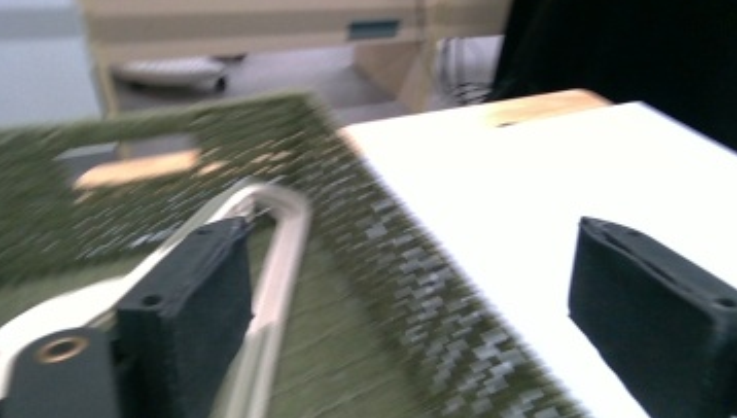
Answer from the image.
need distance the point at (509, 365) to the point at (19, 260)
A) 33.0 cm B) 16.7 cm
A
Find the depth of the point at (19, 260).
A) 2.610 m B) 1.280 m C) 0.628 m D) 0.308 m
D
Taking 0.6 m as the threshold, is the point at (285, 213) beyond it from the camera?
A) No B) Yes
A
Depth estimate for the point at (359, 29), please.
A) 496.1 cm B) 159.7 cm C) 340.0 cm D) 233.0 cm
B
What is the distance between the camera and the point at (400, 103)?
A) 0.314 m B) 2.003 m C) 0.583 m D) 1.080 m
B
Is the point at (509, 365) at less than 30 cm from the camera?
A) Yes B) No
A
